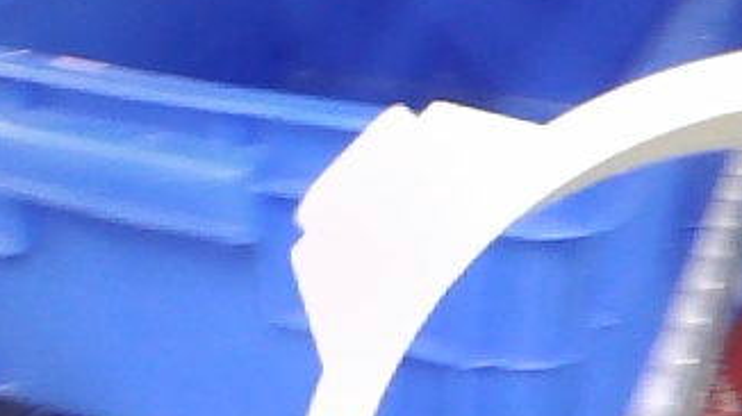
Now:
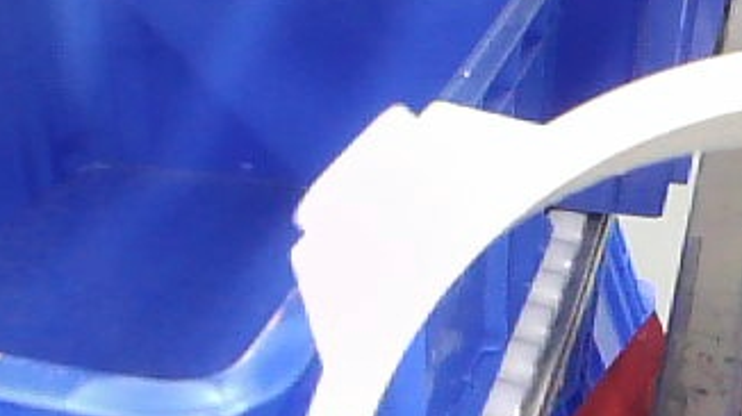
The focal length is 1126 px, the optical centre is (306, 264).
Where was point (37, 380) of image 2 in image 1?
hidden
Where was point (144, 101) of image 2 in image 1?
[356, 12]
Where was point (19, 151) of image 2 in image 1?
[246, 50]
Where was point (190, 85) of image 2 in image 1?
out of view
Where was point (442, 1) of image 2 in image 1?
out of view
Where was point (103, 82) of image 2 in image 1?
out of view
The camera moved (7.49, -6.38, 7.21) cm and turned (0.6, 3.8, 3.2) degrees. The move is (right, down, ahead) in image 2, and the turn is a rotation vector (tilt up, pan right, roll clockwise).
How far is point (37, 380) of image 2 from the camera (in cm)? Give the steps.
Match in image 1: hidden, so can't triangulate
Estimated depth ≈ 26.1 cm
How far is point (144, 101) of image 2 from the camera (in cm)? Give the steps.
Match in image 1: (356, 12)
Lens distortion: small
With the camera's turn undone = (356, 12) rotated by (-0.6, -3.8, -3.2) degrees = (268, 24)
Parallax in x = 268 − 144 = 124 px
Pixels from centre = 268 − 306 = -38 px
Depth = (focal length × move right − pixels from centre × move ahead) ÷ parallax = (1126 × 7.49 − (-38) × 7.21) ÷ 124 = (8433.74 − (-273.98)) ÷ 124 = 8707.72 ÷ 124 = 70.2 cm
